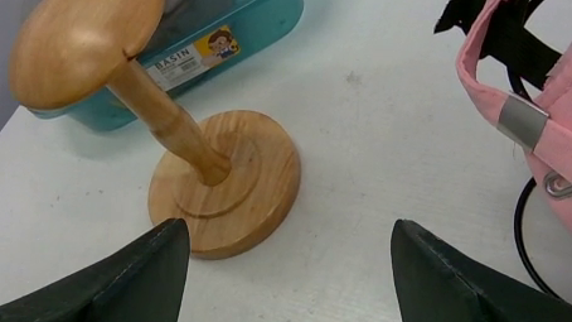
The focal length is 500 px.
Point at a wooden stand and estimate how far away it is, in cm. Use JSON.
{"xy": [226, 177], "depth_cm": 45.9}
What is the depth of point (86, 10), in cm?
30.1
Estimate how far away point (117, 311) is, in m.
0.09
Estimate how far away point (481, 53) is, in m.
0.24
